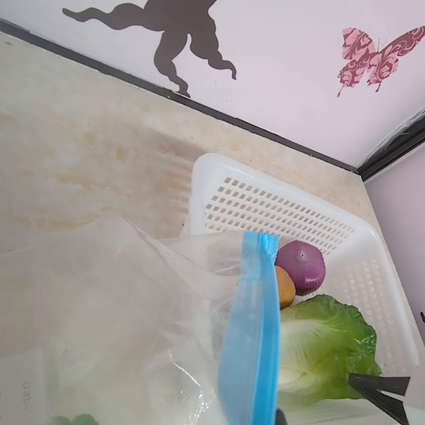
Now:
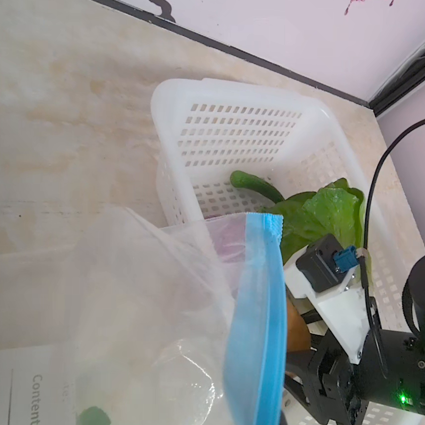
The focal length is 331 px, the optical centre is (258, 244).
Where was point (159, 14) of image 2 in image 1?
[177, 90]
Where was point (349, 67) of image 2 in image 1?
[340, 139]
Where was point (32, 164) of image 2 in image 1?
[63, 221]
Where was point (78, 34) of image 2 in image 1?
[108, 109]
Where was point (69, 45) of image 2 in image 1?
[100, 118]
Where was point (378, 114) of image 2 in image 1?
[365, 180]
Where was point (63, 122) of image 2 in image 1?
[92, 185]
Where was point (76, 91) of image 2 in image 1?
[104, 158]
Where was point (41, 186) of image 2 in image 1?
[69, 241]
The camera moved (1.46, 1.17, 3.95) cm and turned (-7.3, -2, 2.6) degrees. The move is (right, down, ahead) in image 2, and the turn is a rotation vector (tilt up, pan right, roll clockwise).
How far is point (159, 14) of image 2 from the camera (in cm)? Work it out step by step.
Match in image 1: (177, 90)
Lens distortion: small, but non-square pixels can throw off triangulation
Estimated depth ≈ 47.1 cm
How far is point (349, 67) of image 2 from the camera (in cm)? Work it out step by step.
Match in image 1: (340, 139)
Lens distortion: small, but non-square pixels can throw off triangulation
Estimated depth ≈ 70.6 cm
